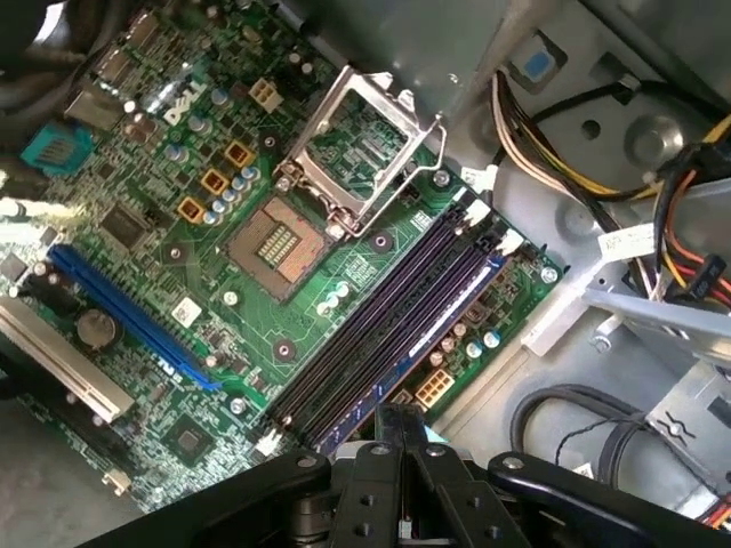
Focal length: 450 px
If the picture stays fixed, which way must the frame move to put the green motherboard @ (227, 171) in the centre, right or left?
a) left b) right
Answer: a
Copying the photo's arrangement of the ram and the empty processor socket onto a shelf, which side would the empty processor socket occupy, right or left?
a) right b) left
Answer: b
If the picture loses rows of pixels from its top, does the ram outlast the empty processor socket?
a) yes b) no
Answer: a
If the photo were rotated a quarter turn clockwise, would the green motherboard @ (227, 171) end up nearer the top or bottom?
a) top b) bottom
Answer: a
A scan reads the image's pixels row by row starting from the bottom. Which does it reach first, the ram or the empty processor socket?
a) the ram b) the empty processor socket
Answer: a
To stop the empty processor socket from being pushed sideways into the ram, which side of the empty processor socket should a stopper go on, left or right, as the camera sees it?
a) right b) left
Answer: a
